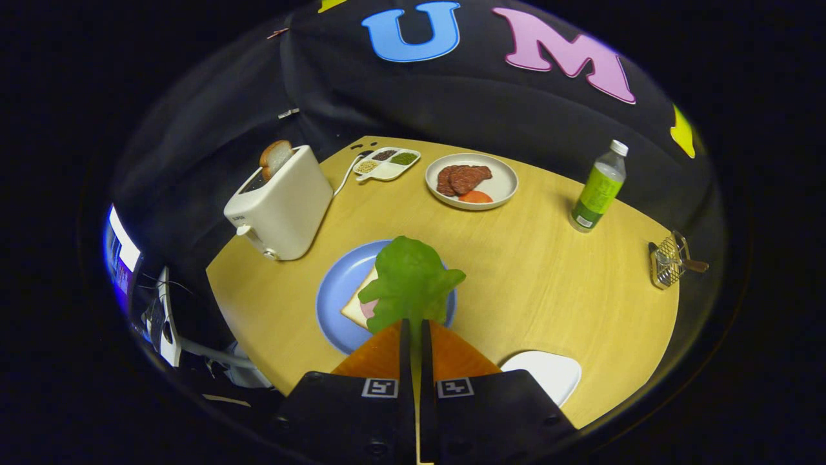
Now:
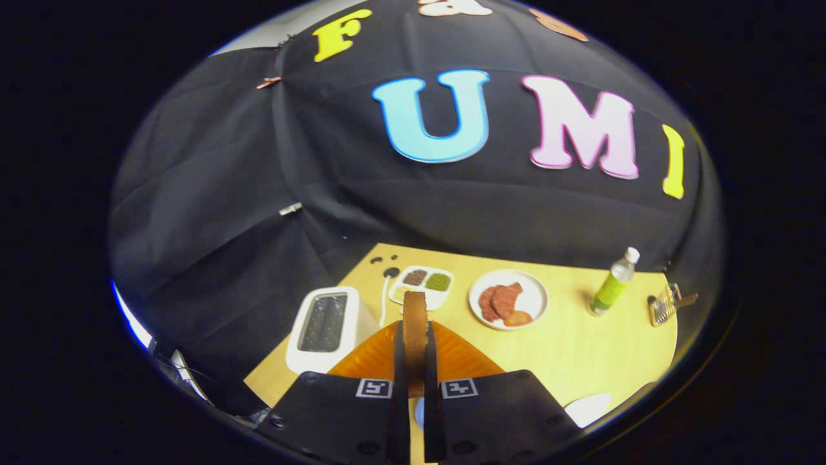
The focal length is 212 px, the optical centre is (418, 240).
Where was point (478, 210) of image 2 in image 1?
[455, 102]
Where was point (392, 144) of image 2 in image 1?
[376, 53]
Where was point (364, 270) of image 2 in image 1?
[342, 154]
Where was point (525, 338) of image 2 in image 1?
[479, 223]
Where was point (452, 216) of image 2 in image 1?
[430, 109]
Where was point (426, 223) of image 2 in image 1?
[407, 117]
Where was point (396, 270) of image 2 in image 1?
[370, 151]
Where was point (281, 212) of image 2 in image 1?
[279, 116]
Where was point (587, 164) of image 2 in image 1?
[570, 74]
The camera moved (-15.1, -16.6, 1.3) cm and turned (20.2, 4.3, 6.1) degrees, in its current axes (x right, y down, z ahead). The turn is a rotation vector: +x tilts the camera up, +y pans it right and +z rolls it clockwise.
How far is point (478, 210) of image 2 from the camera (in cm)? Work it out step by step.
Match in image 1: (455, 102)
Lens distortion: too large to triangulate
Depth ≈ 60.1 cm
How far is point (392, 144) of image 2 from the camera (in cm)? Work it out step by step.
Match in image 1: (376, 53)
Lens distortion: too large to triangulate
Depth ≈ 55.8 cm
